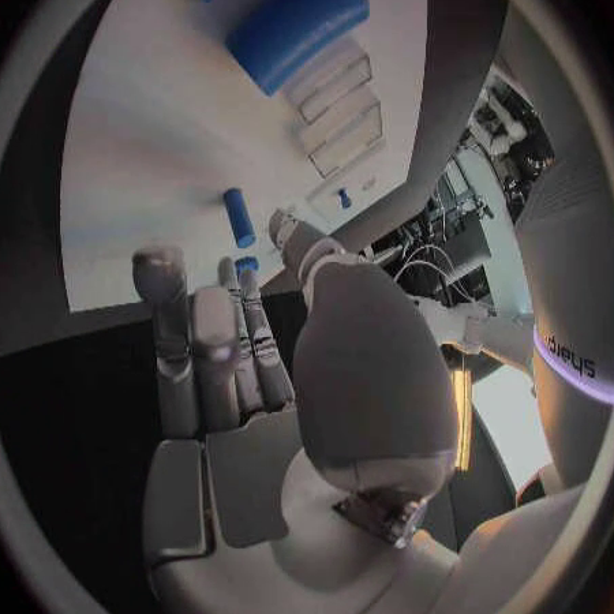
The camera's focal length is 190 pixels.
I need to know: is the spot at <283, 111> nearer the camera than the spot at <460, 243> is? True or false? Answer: true
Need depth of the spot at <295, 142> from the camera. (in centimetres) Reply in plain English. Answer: The depth at the spot at <295, 142> is 12.7 cm.
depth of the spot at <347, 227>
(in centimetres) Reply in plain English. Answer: Relative to the camera, the spot at <347, 227> sits at a depth of 37.4 cm.
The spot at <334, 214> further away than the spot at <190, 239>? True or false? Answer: true
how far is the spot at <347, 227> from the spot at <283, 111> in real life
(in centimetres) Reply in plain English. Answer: The Euclidean distance from the spot at <283, 111> to the spot at <347, 227> measures 29.6 cm.
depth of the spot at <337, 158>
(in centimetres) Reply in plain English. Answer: The depth of the spot at <337, 158> is 14.5 cm.
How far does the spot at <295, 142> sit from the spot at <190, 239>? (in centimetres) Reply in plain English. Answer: The straight-line distance between the spot at <190, 239> and the spot at <295, 142> is 12.3 cm.
